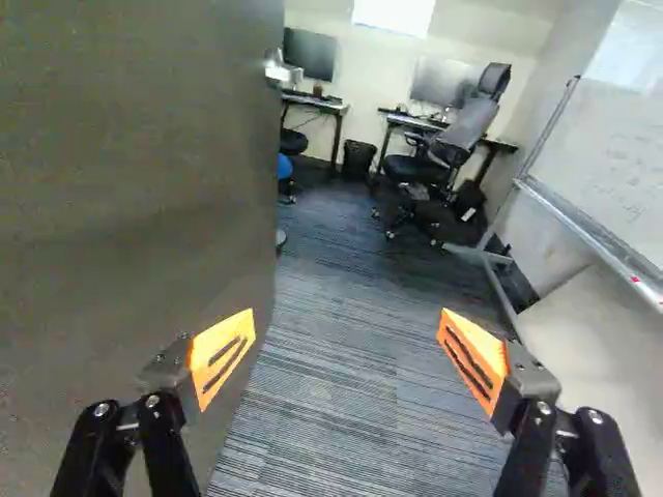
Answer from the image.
How distant is the office chair seen at (x=456, y=134) from the door seen at (x=134, y=207)? Use a full sentence.
Going straight from the door seen at (x=134, y=207) to the office chair seen at (x=456, y=134) covers 2088 millimetres.
Please determine whether the spot at pixel (x=450, y=459) is closer to the camera than the office chair seen at (x=456, y=134).
yes
Compute the depth of the door seen at (x=134, y=207) in camera coordinates. Use a full sentence.
Along the camera's viewing axis, the door seen at (x=134, y=207) is 271 millimetres out.
What is the depth value of the spot at pixel (x=408, y=176)? Use a full sentence.
Seen from the camera, the spot at pixel (x=408, y=176) lies at a depth of 1810 millimetres.
How far is the spot at pixel (x=482, y=323) from where the picture was taken? Use a full sentence.
From the viewpoint of this photo, the spot at pixel (x=482, y=323) is 1485 millimetres away.
